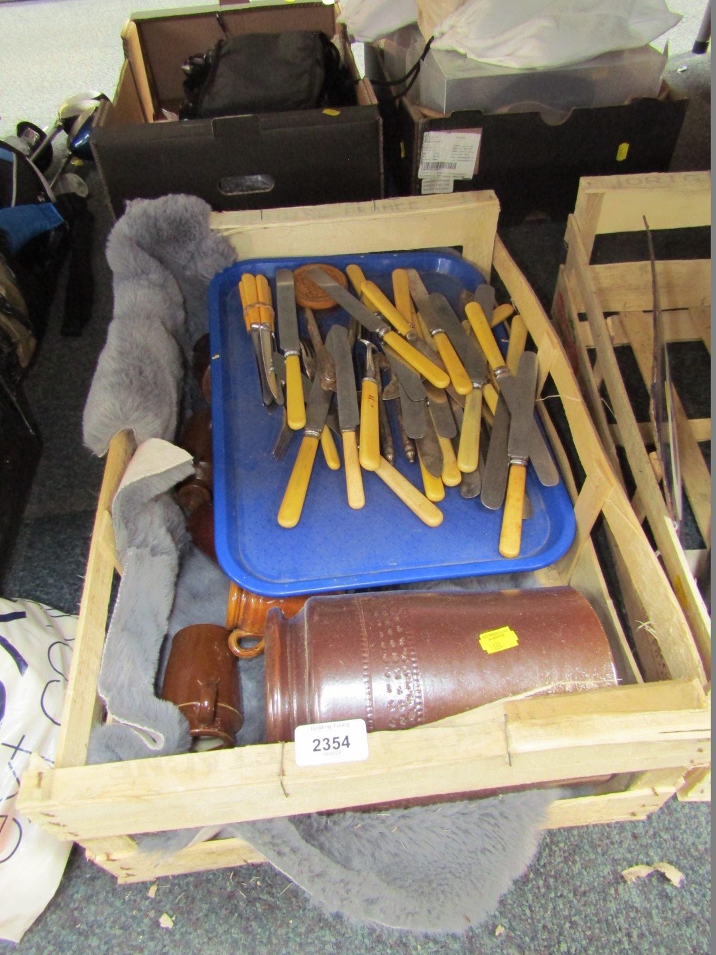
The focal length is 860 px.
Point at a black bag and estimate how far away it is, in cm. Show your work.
Pixel: (266, 76)
Endpoints: (185, 84), (344, 67)
Span in pixels = √((344 − 185)² + (84 − 67)²) = 160 px
True span ≈ 24.7 cm
Distance = focal length × true span ÷ span in pixels = 860 × 24.7 ÷ 160 = 132.8 cm
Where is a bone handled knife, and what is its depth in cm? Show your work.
Pixel: (518, 455)
Endpoints: (509, 556), (530, 351)
Span in pixels = √((530 − 509)² + (556 − 351)²) = 206 px
True span ≈ 20.2 cm
Distance = focal length × true span ÷ span in pixels = 860 × 20.2 ÷ 206 = 84.3 cm
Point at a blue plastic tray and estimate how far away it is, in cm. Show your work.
Pixel: (327, 511)
Endpoints: (210, 316), (482, 574)
Span in pixels = √((482 − 210)² + (574 − 316)²) = 375 px
True span ≈ 36.7 cm
Distance = focal length × true span ÷ span in pixels = 860 × 36.7 ÷ 375 = 84.2 cm
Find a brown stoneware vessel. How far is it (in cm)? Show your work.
Pixel: (427, 653)
Endpoints: (267, 670), (605, 636)
Span in pixels = √((605 − 267)² + (670 − 636)²) = 340 px
True span ≈ 27.8 cm
Distance = focal length × true span ÷ span in pixels = 860 × 27.8 ÷ 340 = 70.3 cm
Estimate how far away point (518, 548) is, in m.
0.813
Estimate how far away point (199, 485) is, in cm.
90.0
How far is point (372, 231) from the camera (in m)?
1.050
